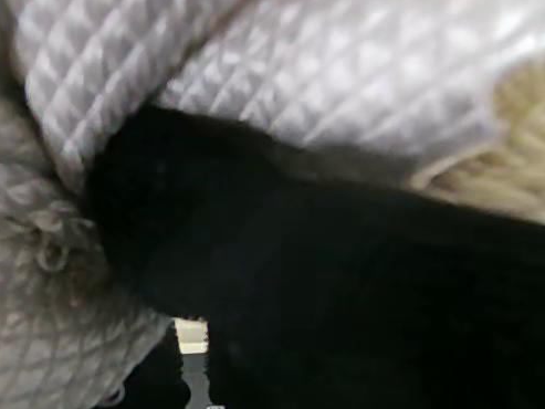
the spot at <51, 357> range from camera (cm): 7.3
point-to-point distance the spot at <51, 357>–the spot at <44, 209> (cm): 1.9
Distance (the spot at <75, 22>, the spot at <46, 213>) (cm): 2.4
distance between the spot at <93, 268> and the spot at <33, 121> (cm): 2.2
depth to the spot at <33, 121> (cm): 7.4
the spot at <75, 22> distance to camera (cm): 6.8
depth to the spot at <44, 209> (cm): 7.5
the spot at <46, 213> depth from viewpoint (cm): 7.5
